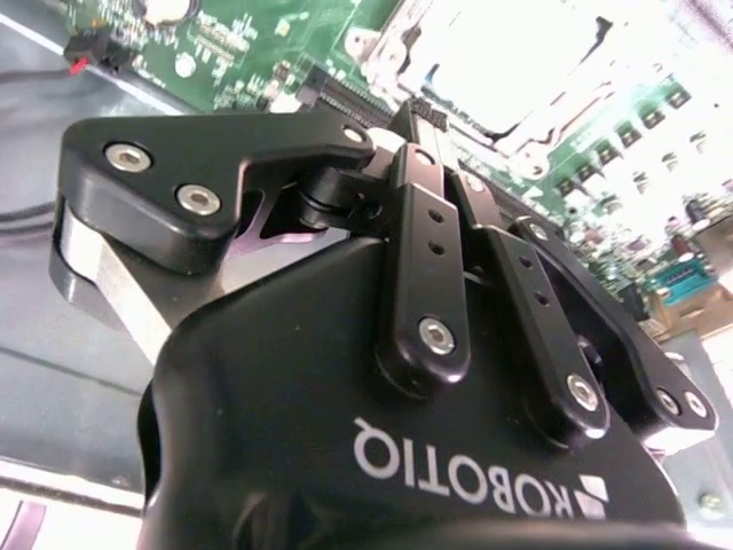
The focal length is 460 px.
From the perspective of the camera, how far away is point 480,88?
160 mm

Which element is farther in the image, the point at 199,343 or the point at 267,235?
the point at 267,235

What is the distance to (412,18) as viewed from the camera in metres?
0.148

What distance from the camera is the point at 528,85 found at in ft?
0.521

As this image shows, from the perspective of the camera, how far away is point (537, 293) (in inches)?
3.89

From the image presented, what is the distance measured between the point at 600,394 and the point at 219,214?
0.256 ft

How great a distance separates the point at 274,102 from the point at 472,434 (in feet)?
0.469

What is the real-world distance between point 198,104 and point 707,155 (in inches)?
7.92

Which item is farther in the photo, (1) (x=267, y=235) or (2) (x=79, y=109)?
(2) (x=79, y=109)

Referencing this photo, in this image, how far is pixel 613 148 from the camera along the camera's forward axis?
0.585 feet

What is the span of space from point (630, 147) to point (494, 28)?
0.248ft

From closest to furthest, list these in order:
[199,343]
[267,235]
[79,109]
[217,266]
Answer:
[199,343] < [217,266] < [267,235] < [79,109]

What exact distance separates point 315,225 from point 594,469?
0.296 feet

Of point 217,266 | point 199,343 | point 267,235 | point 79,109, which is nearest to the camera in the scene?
point 199,343

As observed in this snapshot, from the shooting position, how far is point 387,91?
16.4 cm

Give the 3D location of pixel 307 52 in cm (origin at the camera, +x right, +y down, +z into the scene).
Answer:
(-2.0, -7.6, 15.9)

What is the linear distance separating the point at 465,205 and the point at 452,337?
2.23 inches

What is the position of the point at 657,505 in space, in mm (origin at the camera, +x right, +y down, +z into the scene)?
(51, 42, 79)

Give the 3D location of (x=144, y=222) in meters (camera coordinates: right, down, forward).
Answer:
(-0.039, -0.008, 0.080)

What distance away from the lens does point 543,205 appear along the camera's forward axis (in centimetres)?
20.1

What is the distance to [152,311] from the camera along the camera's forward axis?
0.080 metres

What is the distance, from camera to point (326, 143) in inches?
4.57
